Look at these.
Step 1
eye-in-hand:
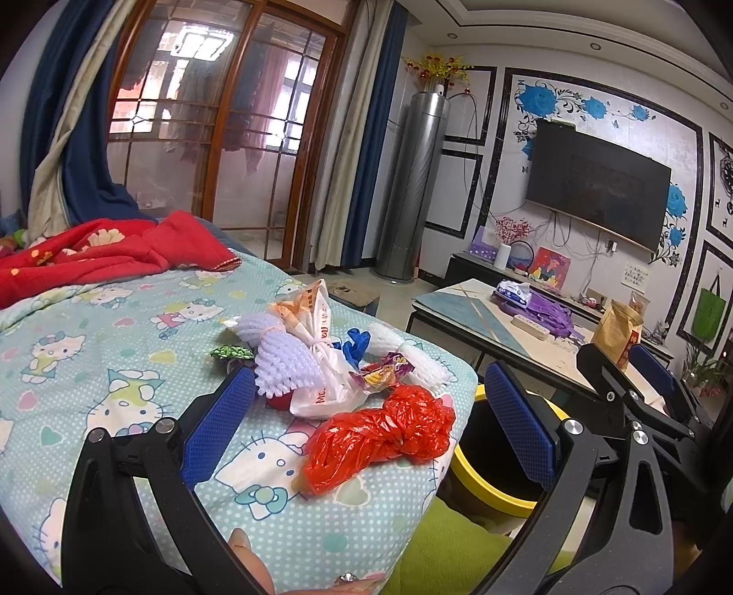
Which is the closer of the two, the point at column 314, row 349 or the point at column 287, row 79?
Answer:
The point at column 314, row 349.
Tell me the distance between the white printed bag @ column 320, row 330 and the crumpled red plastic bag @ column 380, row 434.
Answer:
142 mm.
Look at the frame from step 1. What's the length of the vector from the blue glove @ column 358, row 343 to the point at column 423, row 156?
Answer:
2356 mm.
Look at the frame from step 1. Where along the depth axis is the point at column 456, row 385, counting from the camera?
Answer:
350 mm.
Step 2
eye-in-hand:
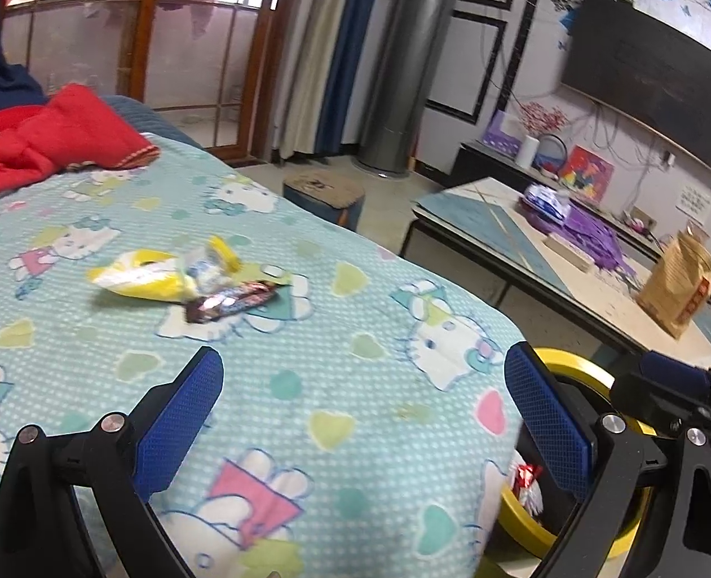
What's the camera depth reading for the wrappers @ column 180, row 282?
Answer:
227 mm.
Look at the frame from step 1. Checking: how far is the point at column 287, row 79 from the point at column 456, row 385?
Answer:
2294 mm.
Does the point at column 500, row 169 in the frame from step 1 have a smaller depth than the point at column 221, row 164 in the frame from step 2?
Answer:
No.
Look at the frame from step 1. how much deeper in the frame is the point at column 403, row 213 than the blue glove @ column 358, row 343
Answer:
2103 mm.
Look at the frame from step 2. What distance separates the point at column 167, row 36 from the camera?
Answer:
1226 mm.
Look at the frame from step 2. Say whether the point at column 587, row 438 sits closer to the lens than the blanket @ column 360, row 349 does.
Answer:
Yes.
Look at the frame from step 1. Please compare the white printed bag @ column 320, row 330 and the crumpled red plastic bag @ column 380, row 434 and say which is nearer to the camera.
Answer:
The crumpled red plastic bag.
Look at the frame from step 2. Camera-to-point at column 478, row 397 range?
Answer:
227 mm.
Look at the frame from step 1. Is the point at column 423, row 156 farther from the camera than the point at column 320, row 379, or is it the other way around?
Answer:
The point at column 423, row 156.
